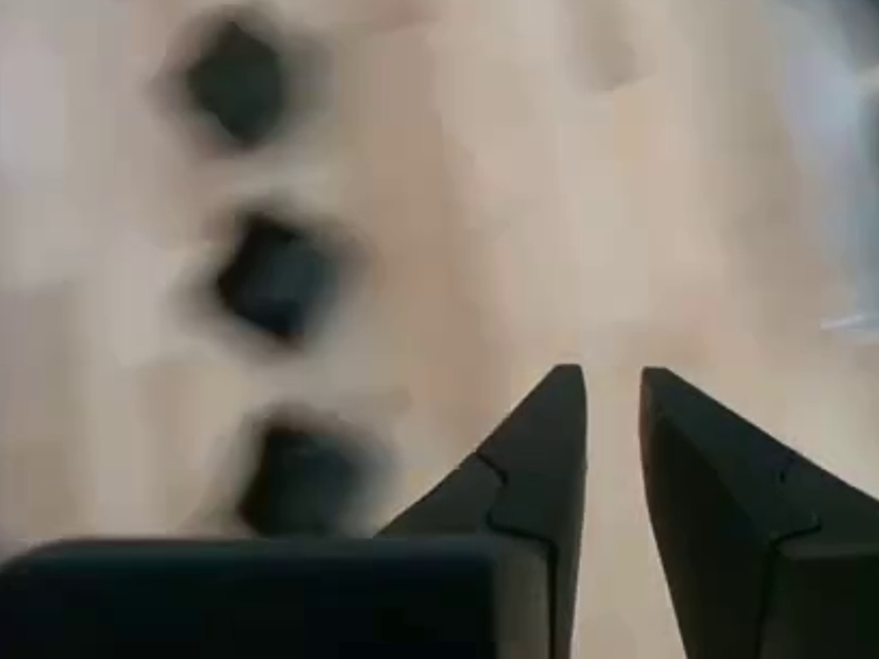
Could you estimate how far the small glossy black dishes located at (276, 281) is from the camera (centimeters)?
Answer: Roughly 46cm
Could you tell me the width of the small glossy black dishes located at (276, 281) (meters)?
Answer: Roughly 0.07m
